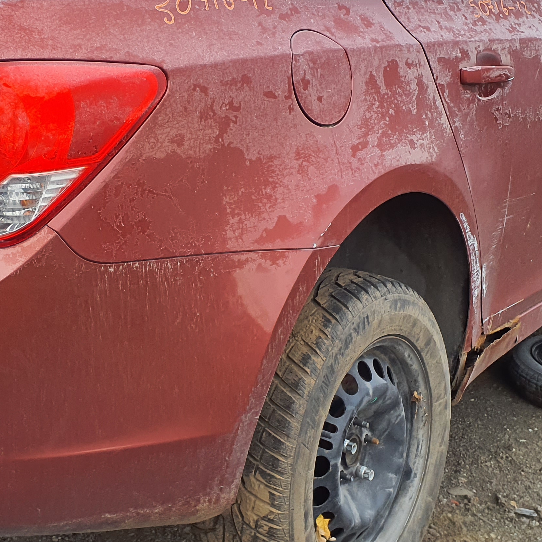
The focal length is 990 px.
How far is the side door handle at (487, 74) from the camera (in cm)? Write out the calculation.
Edge pixels: (459, 76), (513, 73)
Actual size ≈ 10.4 cm
Size in the image = √((513 - 459)² + (76 - 73)²) = 54 px
Distance from the camera = focal length · actual size / size in the image = 990 · 10.4 / 54 = 190.7 cm
